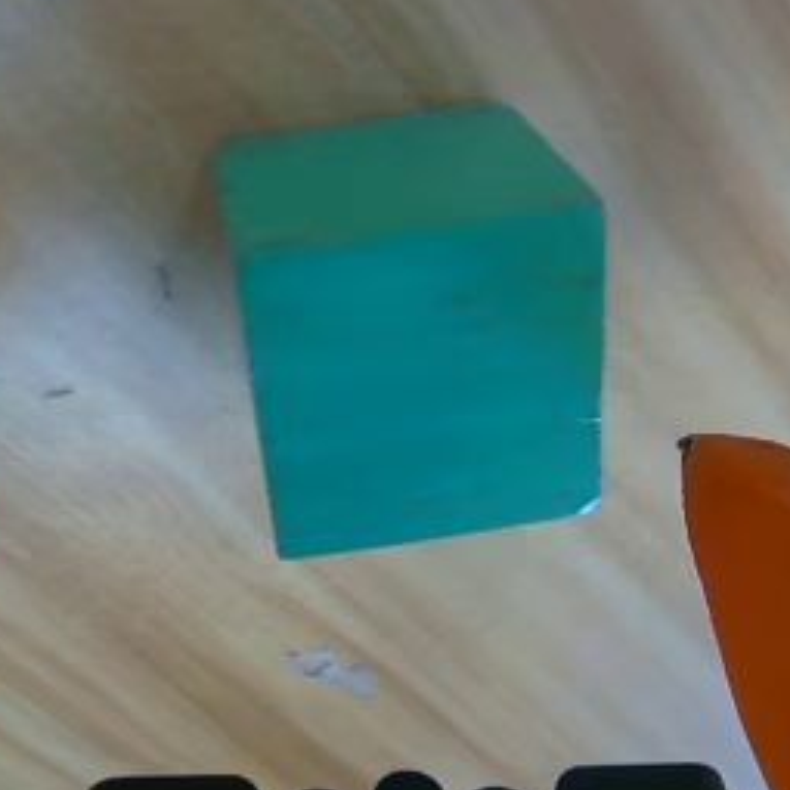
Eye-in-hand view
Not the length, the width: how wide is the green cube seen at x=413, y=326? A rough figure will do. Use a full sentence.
From the image, the width of the green cube seen at x=413, y=326 is estimated at 4 centimetres.

